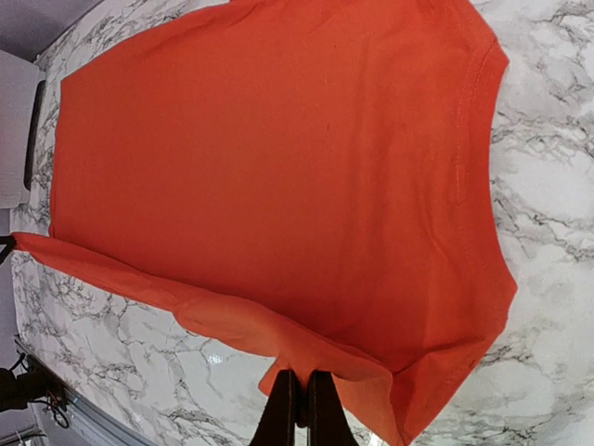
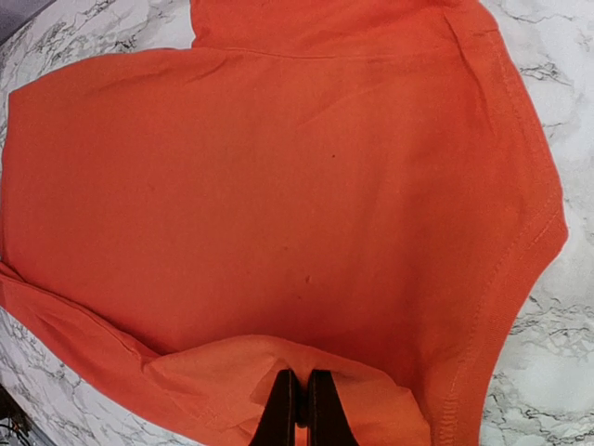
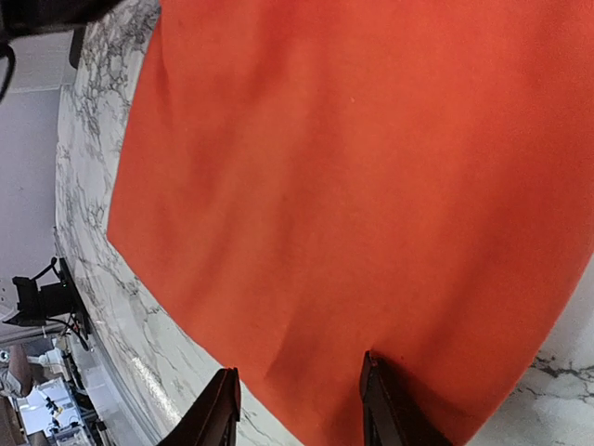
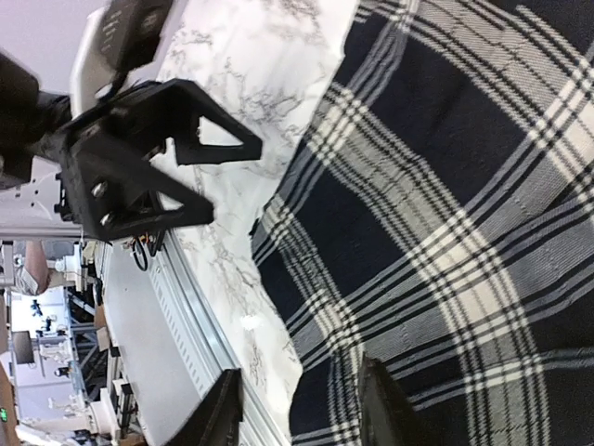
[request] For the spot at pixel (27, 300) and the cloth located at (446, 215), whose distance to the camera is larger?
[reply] the spot at pixel (27, 300)
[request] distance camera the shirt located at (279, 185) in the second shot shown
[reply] roughly 19.0 cm
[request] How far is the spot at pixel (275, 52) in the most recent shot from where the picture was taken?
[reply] roughly 26.6 cm
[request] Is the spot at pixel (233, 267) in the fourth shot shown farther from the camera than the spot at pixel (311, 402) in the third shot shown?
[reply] yes
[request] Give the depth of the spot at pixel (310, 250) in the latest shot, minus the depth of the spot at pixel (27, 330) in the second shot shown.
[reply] -14.0 cm
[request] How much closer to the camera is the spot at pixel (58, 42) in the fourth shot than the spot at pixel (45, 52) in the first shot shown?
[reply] 10.7 cm
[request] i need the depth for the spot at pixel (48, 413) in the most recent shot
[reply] roughly 210.2 cm
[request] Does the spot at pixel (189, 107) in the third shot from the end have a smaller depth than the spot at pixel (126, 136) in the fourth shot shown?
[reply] no
